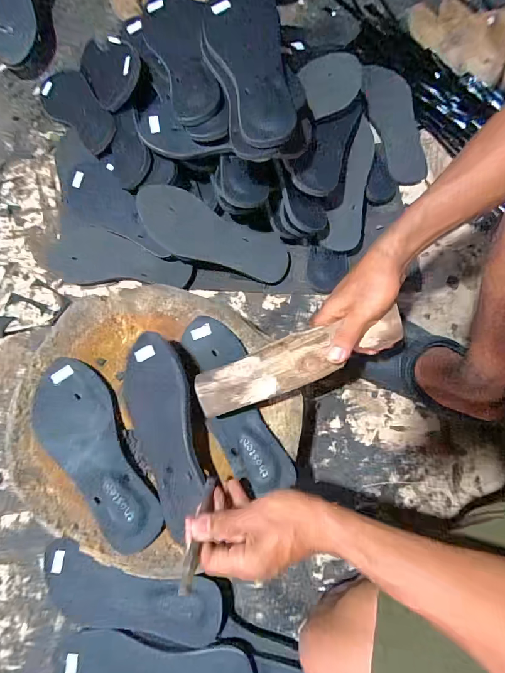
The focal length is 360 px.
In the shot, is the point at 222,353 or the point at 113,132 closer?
the point at 222,353

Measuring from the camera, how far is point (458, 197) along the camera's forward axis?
0.350 metres

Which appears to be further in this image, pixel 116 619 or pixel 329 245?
pixel 329 245

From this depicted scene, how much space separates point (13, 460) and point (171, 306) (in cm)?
26.4

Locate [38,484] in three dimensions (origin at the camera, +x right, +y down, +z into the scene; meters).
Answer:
(-0.253, 0.175, 0.428)

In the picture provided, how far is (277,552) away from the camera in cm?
31.5

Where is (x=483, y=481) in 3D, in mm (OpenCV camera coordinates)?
(317, 200, 497)

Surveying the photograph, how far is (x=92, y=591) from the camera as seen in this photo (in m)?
0.451

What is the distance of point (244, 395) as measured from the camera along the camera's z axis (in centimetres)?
41.2

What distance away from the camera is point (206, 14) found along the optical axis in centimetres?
47.5

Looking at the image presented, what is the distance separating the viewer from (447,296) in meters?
0.577

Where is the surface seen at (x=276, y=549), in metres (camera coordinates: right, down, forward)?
(0.021, 0.186, 0.316)

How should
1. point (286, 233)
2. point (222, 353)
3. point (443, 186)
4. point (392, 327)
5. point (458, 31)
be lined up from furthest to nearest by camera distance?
point (458, 31) → point (286, 233) → point (222, 353) → point (392, 327) → point (443, 186)

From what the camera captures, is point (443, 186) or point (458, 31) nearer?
point (443, 186)

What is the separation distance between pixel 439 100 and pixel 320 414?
59.0cm

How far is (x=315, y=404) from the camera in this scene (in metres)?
0.538

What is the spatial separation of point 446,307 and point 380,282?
0.844ft

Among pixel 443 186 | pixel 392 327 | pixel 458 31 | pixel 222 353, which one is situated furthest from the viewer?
pixel 458 31

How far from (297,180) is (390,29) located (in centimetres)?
41.4

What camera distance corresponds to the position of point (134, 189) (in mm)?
542

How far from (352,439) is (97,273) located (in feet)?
1.516

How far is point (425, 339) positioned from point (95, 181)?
548mm

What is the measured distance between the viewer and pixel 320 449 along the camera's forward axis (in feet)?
1.710
